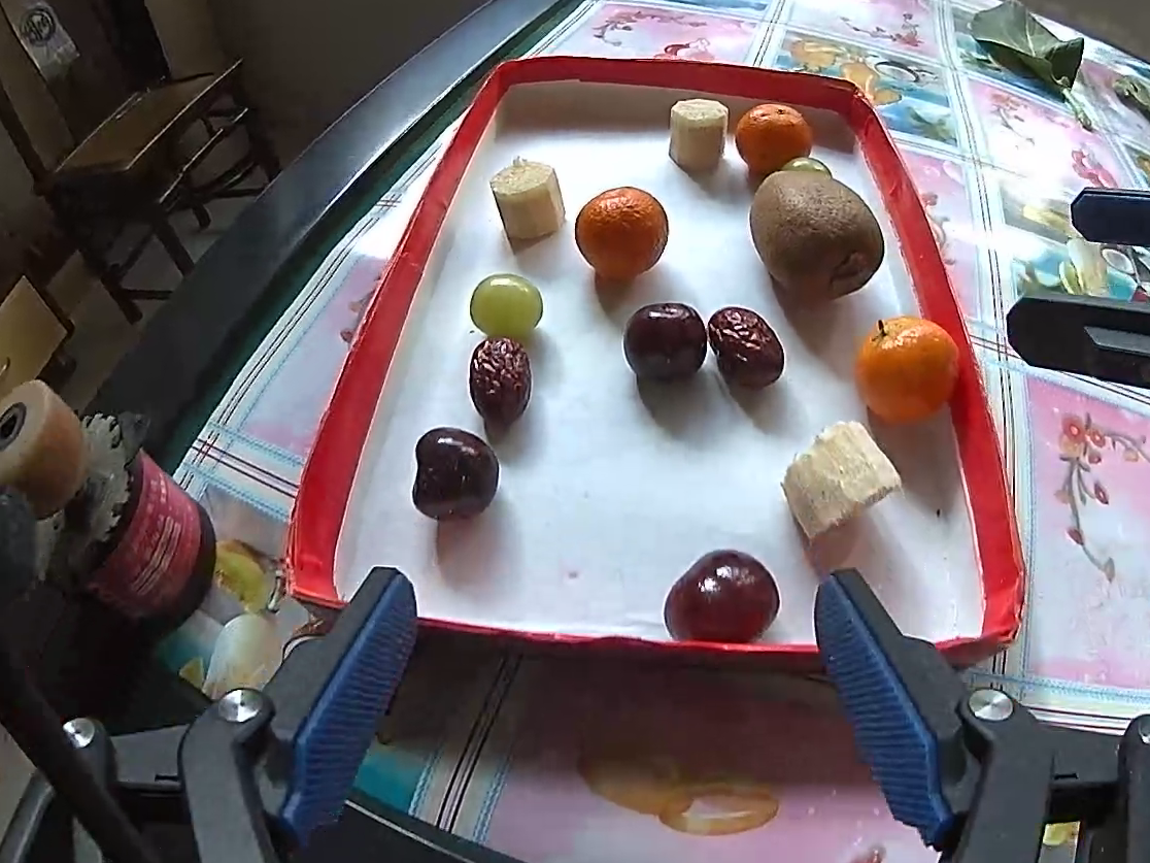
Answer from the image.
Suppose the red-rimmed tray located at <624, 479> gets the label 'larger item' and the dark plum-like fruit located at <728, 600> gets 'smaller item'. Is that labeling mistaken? no
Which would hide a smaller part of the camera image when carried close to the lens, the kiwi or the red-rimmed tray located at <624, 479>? the kiwi
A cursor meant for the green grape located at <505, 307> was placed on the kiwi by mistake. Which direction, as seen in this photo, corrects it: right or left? left
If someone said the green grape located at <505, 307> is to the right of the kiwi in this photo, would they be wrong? yes
